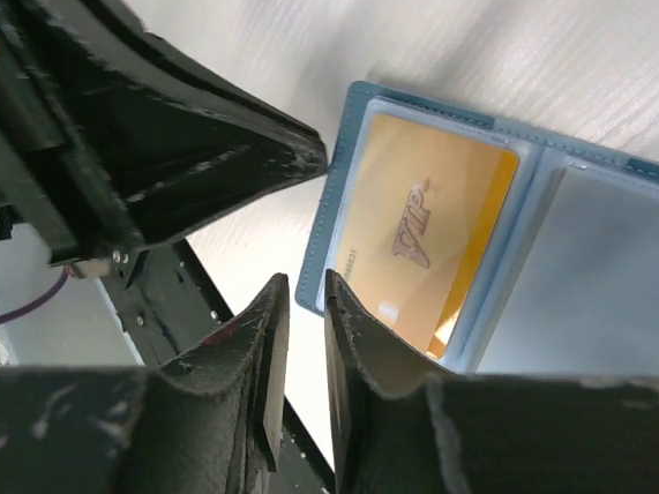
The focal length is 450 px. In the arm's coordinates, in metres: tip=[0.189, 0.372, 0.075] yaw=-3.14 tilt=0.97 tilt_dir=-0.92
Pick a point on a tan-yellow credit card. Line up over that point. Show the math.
Tan-yellow credit card: at (429, 193)
Where the gripper would land: (387, 256)
Error right in the picture: about 0.018 m
Error up in the picture: about 0.028 m
Picture right, in the arm's axes = (cos(yaw), sin(yaw)) = (cos(-3.14), sin(-3.14)) = (-1.000, -0.002)
Picture up, in the arm's axes = (-sin(yaw), cos(yaw)) = (0.002, -1.000)
Move = error right * picture right + error up * picture up = 0.018 * (-1.000, -0.002) + 0.028 * (0.002, -1.000) = (-0.018, -0.028) m
Target = tip + move = (0.189, 0.372) + (-0.018, -0.028) = (0.171, 0.344) m
Distance to move = sqrt((-0.018)^2 + (-0.028)^2) = 0.033 m
Lined up already (within 0.02 m)? 0.033 >= 0.02, so no
